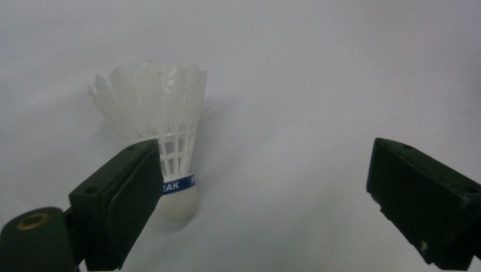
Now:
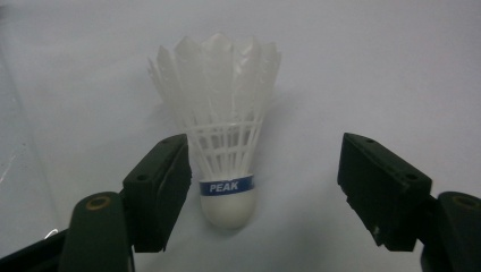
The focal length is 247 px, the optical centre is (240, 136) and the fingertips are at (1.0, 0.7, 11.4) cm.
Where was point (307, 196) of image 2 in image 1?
[245, 187]
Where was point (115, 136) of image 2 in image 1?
[61, 153]
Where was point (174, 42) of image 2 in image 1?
[108, 70]
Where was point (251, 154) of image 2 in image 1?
[189, 157]
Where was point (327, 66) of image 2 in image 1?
[253, 74]
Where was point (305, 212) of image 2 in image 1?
[244, 200]
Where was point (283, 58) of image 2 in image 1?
[208, 74]
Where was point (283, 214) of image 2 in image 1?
[224, 204]
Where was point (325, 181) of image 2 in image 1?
[259, 173]
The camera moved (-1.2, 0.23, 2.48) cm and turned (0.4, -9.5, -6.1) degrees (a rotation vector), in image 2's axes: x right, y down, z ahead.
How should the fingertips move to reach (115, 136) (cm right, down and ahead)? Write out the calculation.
In image 1: (61, 153)
Lens distortion: small
With the camera's turn undone = (61, 153) rotated by (-0.4, 9.5, 6.1) degrees = (116, 138)
Parallax in y = 138 - 136 = 2 px, too small to triangulate
Estimated depth ≈ 13.7 cm
Right of the camera = (x - centre x) · depth / focal length = (115 - 240) · 13.7 / 247 = -6.9 cm
Down from the camera = (y - centre y) · depth / focal length = (136 - 136) · 13.7 / 247 = 0.0 cm
From the fingertips = (right, down, depth) - fingertips = (-6.9, 0.0, 13.7) - (1.0, 0.7, 11.4) = (-7.9, -0.7, 2.3) cm
If I closed now, would that point be between the fingertips? no
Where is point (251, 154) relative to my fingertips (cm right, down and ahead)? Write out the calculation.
In image 1: (189, 157)
Lens distortion: small
With the camera's turn undone = (189, 157) rotated by (-0.4, 9.5, 6.1) degrees = (229, 155)
Parallax in x = 229 - 251 = -22 px
Pixels from centre = 229 - 240 = -11 px
Depth = (focal length · move right - pixels from centre · move ahead) / parallax = (247 · (-1.2) - (-11) · 2.48) / (-22) = (-296.4 - (-27.28)) / (-22) = -269.12 / (-22) = 12.2 cm
Right of the camera = (x - centre x) · depth / focal length = (251 - 240) · 12.2 / 247 = 0.5 cm
Down from the camera = (y - centre y) · depth / focal length = (154 - 136) · 12.2 / 247 = 0.9 cm
From the fingertips = (right, down, depth) - fingertips = (0.5, 0.9, 12.2) - (1.0, 0.7, 11.4) = (-0.5, 0.2, 0.8) cm
If I closed now, would that point be between the fingertips? maybe
